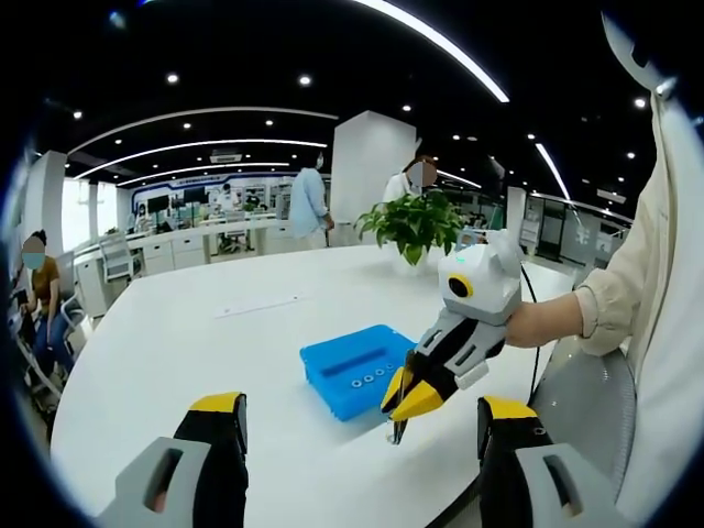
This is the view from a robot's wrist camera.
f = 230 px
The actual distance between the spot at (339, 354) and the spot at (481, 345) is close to twenty-four centimetres.
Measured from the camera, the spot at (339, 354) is thirty-seven centimetres away.
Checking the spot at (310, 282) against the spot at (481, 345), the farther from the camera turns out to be the spot at (310, 282).
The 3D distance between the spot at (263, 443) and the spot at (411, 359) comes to twenty-one centimetres.
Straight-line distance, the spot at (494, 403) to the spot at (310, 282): seventy-one centimetres.
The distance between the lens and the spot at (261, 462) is nineteen centimetres.
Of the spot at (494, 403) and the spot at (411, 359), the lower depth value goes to the spot at (494, 403).
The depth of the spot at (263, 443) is twenty-one centimetres.
